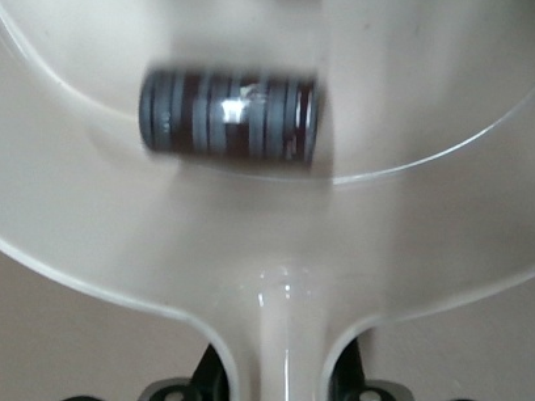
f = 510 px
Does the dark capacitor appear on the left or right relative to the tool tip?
It's left for the dark capacitor.
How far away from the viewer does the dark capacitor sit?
It's roughly 15.8 centimetres from the lens.
